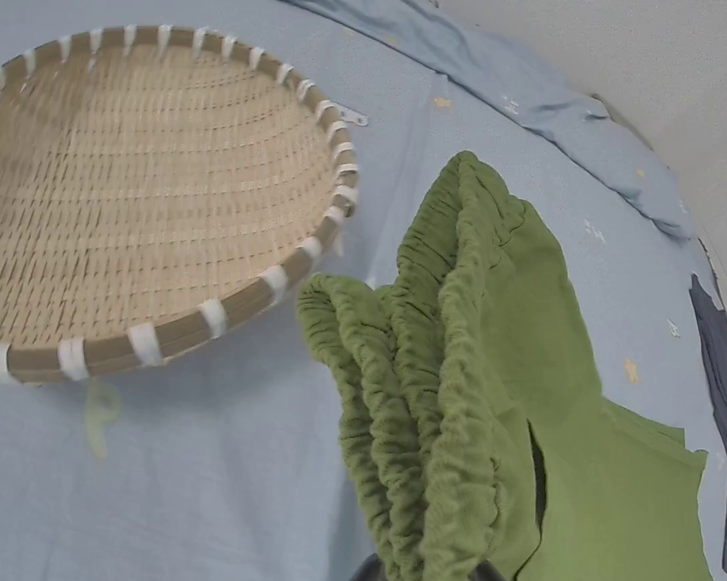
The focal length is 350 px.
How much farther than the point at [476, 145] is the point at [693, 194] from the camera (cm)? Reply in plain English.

The difference in camera distance, the point at [693, 194] minus the point at [476, 145], is 52.1 centimetres.

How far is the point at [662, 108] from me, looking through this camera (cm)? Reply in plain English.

The distance between the lens and the point at [662, 108] is 124.8 centimetres.

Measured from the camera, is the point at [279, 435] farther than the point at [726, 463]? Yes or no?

no

